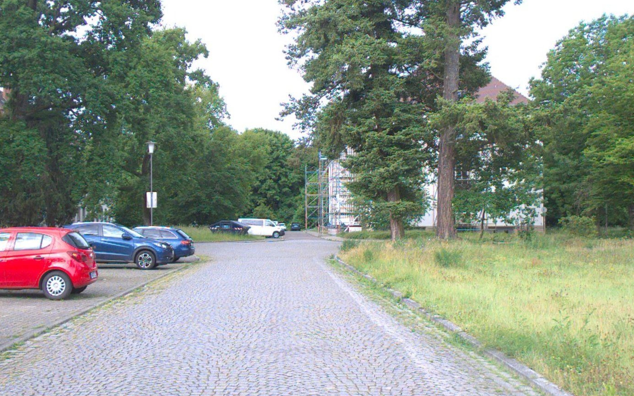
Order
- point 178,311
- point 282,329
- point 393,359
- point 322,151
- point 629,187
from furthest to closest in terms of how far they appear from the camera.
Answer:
point 629,187 > point 322,151 > point 178,311 > point 282,329 > point 393,359

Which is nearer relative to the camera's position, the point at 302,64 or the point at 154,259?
the point at 154,259

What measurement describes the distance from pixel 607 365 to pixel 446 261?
14.9 meters

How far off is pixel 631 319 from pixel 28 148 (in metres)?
38.2

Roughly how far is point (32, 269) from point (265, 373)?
31.5ft

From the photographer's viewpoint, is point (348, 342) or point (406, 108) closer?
point (348, 342)

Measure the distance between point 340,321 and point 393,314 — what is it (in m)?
1.53

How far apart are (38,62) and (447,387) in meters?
39.2

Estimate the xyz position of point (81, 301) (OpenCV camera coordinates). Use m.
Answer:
(-5.16, 2.16, 16.01)

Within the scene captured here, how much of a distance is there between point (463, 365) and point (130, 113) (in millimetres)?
39493

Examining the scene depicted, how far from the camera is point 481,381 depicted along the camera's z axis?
297 inches

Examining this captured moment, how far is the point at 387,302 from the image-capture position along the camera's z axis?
612 inches

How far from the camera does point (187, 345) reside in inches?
372

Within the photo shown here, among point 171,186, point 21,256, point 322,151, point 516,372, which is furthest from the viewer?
point 171,186

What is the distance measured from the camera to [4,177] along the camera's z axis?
41.9 m

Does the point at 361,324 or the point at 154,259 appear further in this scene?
the point at 154,259

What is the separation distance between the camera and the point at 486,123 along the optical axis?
31.8 m

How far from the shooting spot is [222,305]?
14.1 metres

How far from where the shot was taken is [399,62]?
36.9m

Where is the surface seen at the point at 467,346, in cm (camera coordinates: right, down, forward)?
(199, 187, 984)

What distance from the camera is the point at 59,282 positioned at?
15500 millimetres

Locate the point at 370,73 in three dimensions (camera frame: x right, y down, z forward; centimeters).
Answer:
(269, -606, 3809)

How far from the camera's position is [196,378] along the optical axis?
7.29 m
